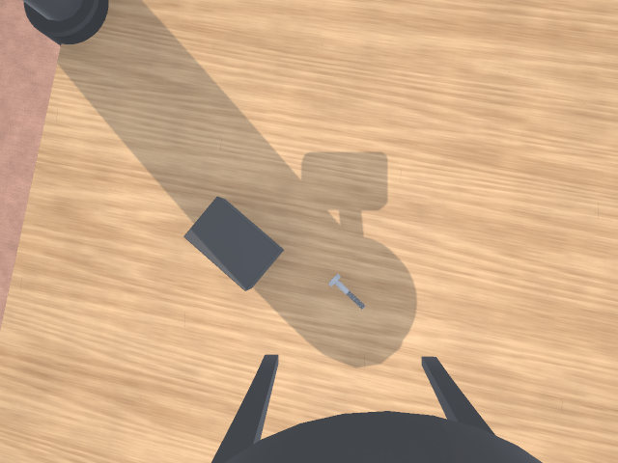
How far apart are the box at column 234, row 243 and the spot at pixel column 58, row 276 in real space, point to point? around 22 centimeters
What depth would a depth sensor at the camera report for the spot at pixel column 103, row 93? around 45 centimeters
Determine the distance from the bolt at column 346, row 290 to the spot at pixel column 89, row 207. around 30 centimeters
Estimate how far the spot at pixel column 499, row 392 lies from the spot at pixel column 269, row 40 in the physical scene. around 44 centimeters
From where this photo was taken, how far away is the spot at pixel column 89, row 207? around 45 centimeters
